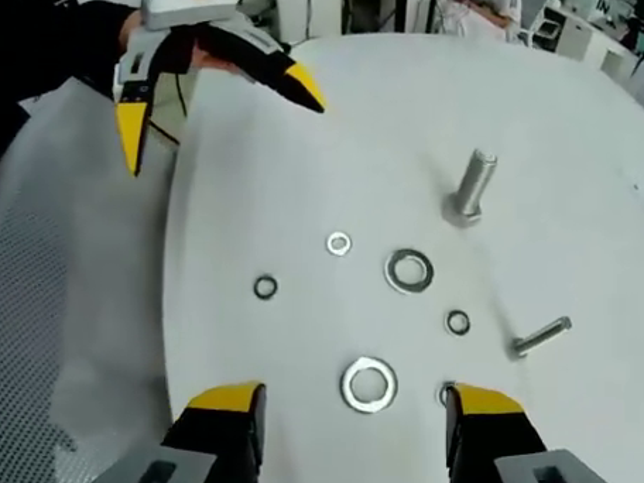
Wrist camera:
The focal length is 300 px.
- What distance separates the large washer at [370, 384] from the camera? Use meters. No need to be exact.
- 0.17m
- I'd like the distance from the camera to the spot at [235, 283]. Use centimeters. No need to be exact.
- 21cm
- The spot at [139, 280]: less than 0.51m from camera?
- yes
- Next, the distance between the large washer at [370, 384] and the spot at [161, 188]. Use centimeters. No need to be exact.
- 27cm
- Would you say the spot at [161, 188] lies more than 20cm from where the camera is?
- yes
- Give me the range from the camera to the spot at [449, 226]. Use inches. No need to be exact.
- 9in
